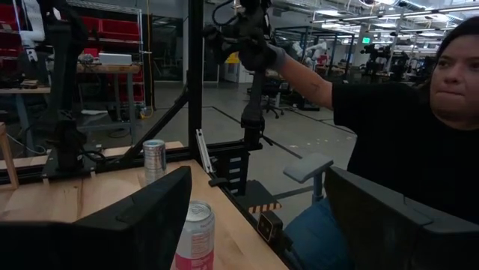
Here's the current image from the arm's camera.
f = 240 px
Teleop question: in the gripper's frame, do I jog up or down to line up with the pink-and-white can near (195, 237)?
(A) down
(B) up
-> (A) down
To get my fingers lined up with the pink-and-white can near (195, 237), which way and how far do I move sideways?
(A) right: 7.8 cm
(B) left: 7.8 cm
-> (B) left: 7.8 cm
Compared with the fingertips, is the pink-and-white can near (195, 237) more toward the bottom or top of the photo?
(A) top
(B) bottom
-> (B) bottom
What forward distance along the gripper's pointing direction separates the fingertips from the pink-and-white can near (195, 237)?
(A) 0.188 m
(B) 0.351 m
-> (A) 0.188 m
